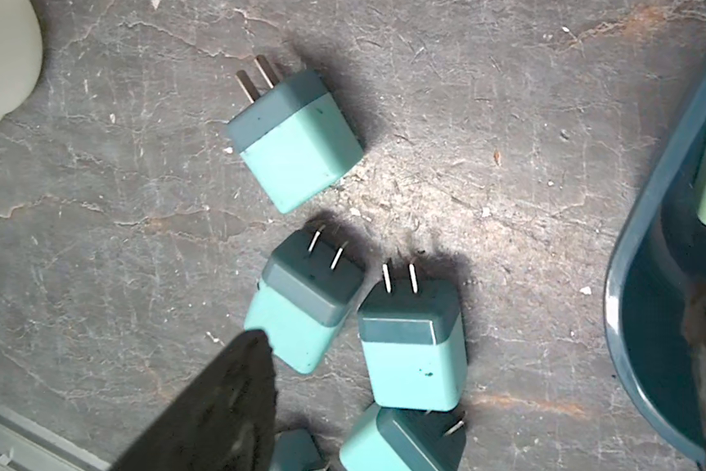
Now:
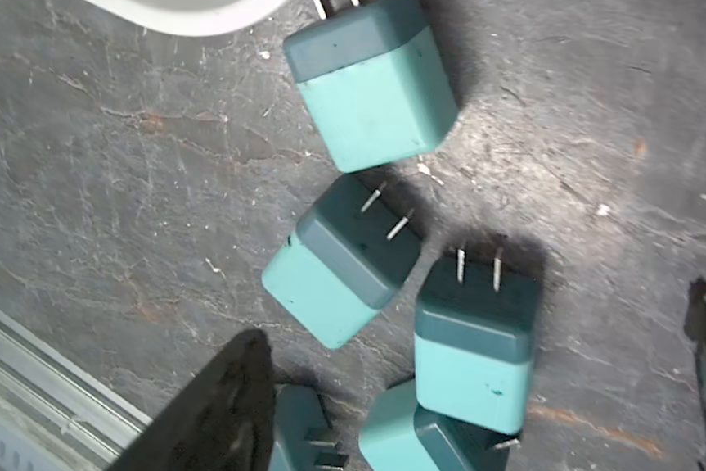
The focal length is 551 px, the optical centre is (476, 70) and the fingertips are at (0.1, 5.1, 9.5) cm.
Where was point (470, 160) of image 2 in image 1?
[386, 196]
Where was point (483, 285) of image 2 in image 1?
[407, 290]
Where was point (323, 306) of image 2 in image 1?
[292, 336]
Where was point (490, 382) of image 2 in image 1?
[422, 367]
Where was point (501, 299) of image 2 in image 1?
[420, 297]
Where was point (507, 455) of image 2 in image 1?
[463, 444]
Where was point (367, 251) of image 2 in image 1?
[316, 280]
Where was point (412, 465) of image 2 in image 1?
[382, 464]
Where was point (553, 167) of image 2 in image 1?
[443, 187]
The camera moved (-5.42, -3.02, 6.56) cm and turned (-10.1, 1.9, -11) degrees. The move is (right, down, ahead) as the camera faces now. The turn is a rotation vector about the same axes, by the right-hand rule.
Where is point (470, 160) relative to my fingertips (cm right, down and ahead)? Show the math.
Same point in image 1: (386, 196)
Lens distortion: small
Without the rotation = (386, 196) rotated by (10.1, -1.9, 11) degrees = (356, 77)
Shift in x = 356 − 470 = -114 px
Pixels from centre = 356 − 476 = -120 px
Depth = (focal length × move right − pixels from centre × move ahead) ÷ shift = (551 × (-5.42) − (-120) × 6.56) ÷ (-114) = (-2986.42 − (-787.2)) ÷ (-114) = -2199.22 ÷ (-114) = 19.3 cm
Right of the camera ≈ -0.2 cm
Down from the camera ≈ 2.9 cm
Offset = (right, down, depth) − fingertips = (-0.2, 2.9, 19.3) − (0.1, 5.1, 9.5) = (-0.3, -2.2, 9.8) cm
Would the fingertips close on that exact spot? no
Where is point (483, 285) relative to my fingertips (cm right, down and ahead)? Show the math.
Same point in image 1: (407, 290)
Lens distortion: small
Without the rotation = (407, 290) rotated by (10.1, -1.9, 11) degrees = (362, 167)
Shift in x = 362 − 483 = -121 px
Pixels from centre = 362 − 476 = -114 px
Depth = (focal length × move right − pixels from centre × move ahead) ÷ shift = (551 × (-5.42) − (-114) × 6.56) ÷ (-121) = (-2986.42 − (-747.84)) ÷ (-121) = -2238.58 ÷ (-121) = 18.5 cm
Right of the camera ≈ 0.2 cm
Down from the camera ≈ 6.7 cm
Offset = (right, down, depth) − fingertips = (0.2, 6.7, 18.5) − (0.1, 5.1, 9.5) = (0.1, 1.6, 9.0) cm
Would the fingertips close on that exact spot? no
